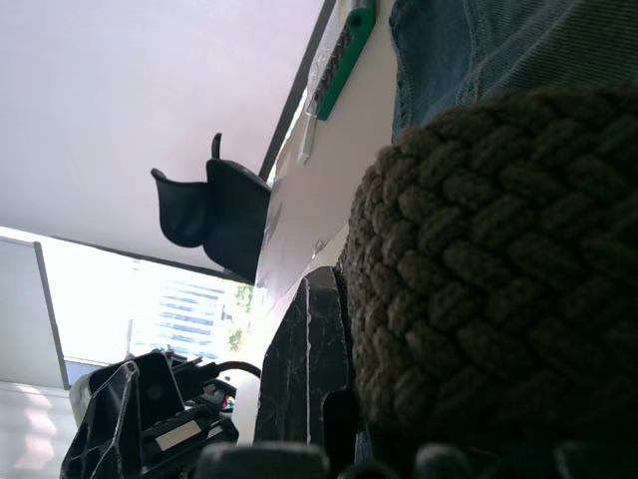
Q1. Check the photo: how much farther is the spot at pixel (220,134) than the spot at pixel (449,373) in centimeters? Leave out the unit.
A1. 87.9

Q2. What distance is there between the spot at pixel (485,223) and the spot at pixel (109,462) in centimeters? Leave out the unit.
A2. 18.2

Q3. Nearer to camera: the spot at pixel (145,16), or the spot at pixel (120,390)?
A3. spot at pixel (120,390)

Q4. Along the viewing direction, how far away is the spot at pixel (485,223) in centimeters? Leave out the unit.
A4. 6.4

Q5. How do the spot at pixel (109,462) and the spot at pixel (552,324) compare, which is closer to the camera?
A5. spot at pixel (552,324)

